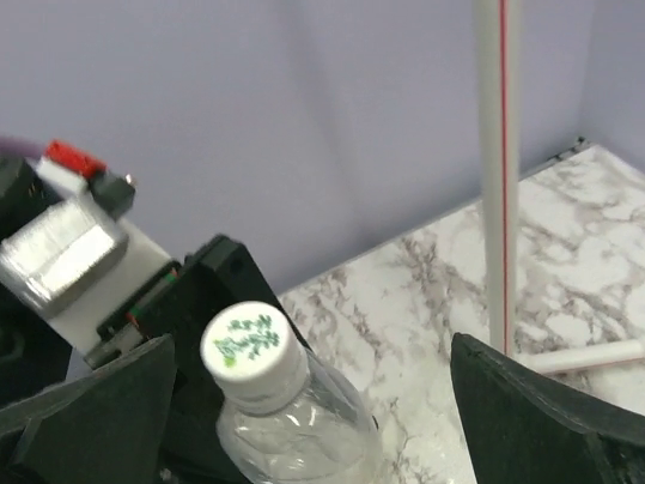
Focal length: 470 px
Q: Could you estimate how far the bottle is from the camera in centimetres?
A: 17.3 centimetres
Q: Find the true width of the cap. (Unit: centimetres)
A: 2.8 centimetres
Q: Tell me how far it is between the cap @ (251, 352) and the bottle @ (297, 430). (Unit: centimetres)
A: 4.3 centimetres
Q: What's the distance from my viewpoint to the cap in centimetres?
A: 14.8 centimetres
